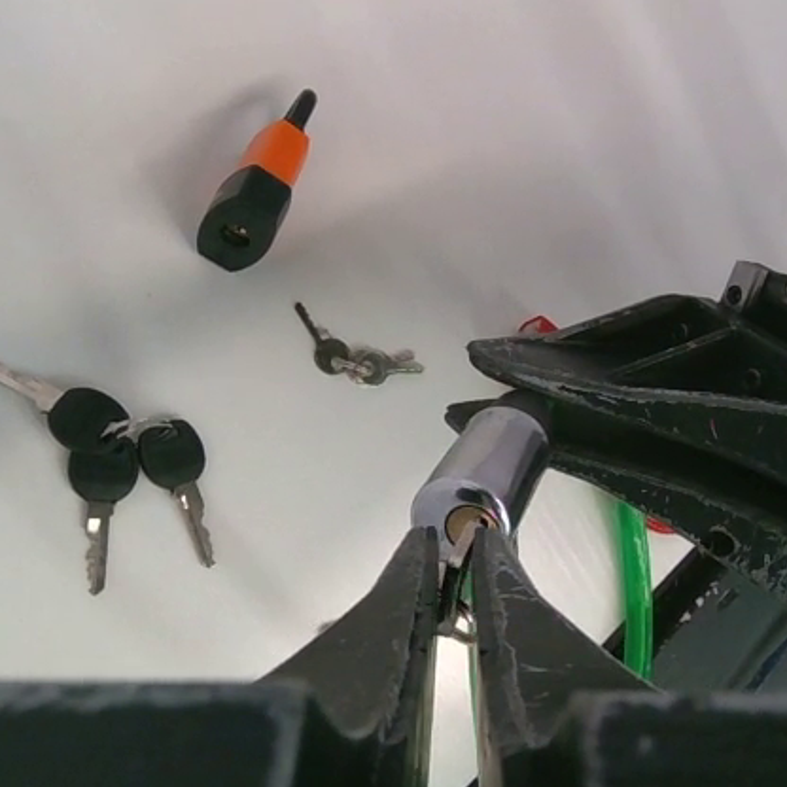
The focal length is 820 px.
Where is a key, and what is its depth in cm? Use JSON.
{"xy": [169, 443], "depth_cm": 28.3}
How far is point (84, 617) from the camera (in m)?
0.268
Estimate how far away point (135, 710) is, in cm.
3.4
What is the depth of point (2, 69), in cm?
27.7
